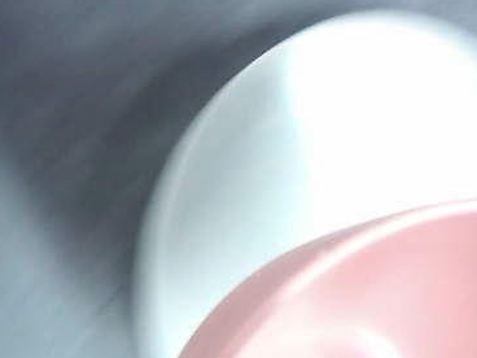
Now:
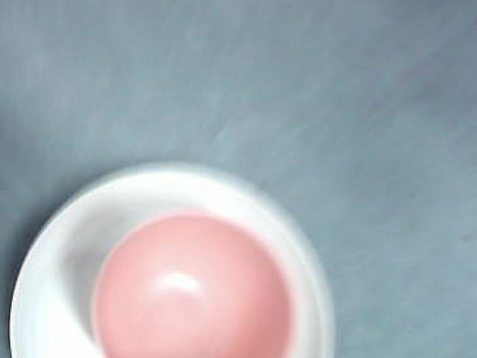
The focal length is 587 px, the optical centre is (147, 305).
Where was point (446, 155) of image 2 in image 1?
out of view
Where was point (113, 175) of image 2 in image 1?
[317, 22]
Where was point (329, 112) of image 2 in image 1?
out of view
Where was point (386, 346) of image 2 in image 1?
out of view
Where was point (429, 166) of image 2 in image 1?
out of view
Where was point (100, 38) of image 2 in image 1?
out of view
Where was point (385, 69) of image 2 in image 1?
out of view
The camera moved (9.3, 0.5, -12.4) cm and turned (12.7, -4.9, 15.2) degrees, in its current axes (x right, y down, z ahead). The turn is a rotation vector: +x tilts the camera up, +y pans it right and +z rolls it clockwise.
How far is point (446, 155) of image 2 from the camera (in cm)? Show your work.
Match in image 1: out of view, so can't triangulate
Depth ≈ 44.4 cm
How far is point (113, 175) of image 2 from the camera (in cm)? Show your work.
Match in image 1: (317, 22)
Lens distortion: small
Without the rotation = (317, 22) rotated by (-12.7, 4.9, -15.2) degrees = (296, 126)
Disparity in x = 296 − 113 = 183 px
Pixels from centre = 296 − 147 = 149 px
Depth = (focal length × move right − pixels from centre × move ahead) / disparity = (587 × 9.3 − 149 × (-12.4)) / 183 = (5459.1 − (-1847.6)) / 183 = 7306.7 / 183 = 39.9 cm
